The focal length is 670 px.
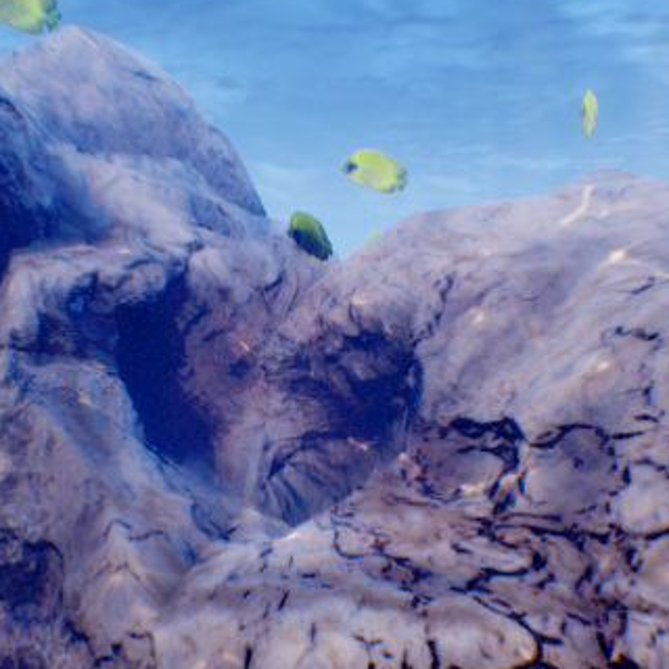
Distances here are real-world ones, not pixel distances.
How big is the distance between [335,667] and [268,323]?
3.27 meters

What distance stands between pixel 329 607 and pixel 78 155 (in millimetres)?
4491

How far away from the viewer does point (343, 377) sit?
215 inches

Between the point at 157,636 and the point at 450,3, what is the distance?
621 inches

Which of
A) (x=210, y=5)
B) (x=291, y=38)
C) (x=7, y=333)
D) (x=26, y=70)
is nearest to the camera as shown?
(x=7, y=333)

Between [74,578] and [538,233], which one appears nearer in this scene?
[74,578]

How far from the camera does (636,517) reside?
322 cm

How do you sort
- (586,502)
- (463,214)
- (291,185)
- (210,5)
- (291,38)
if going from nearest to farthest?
1. (586,502)
2. (463,214)
3. (210,5)
4. (291,38)
5. (291,185)

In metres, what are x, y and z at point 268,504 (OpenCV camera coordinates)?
(-0.55, 1.40, 5.33)

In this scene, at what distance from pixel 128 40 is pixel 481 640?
790 inches

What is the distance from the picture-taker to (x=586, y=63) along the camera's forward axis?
1879cm

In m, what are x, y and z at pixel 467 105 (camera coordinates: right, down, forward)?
(4.29, -7.47, 22.89)

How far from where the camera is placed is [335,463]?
5.56 metres

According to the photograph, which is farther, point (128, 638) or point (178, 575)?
point (178, 575)

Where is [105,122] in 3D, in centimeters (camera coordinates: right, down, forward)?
(-259, -235, 750)

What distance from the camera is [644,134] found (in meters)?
24.8

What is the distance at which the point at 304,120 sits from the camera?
2585 centimetres

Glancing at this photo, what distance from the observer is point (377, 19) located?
16.9 meters

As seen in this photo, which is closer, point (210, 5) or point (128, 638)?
point (128, 638)

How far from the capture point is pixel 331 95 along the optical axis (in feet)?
74.6

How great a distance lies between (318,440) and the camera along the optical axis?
18.1 ft

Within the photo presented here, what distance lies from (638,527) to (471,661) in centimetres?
104

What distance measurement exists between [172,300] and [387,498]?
231 centimetres
